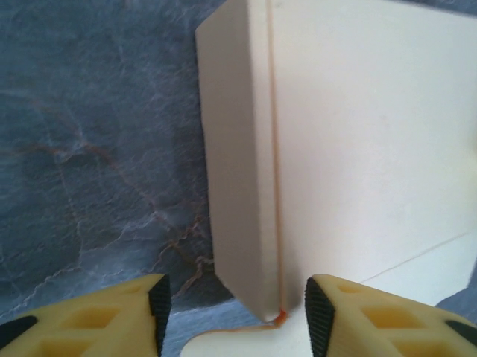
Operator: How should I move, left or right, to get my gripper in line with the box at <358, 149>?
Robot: right
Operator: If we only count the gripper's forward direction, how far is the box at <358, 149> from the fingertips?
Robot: ~1.1 inches
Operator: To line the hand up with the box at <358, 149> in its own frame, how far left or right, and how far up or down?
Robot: right: 1.6 inches; up: 1.4 inches
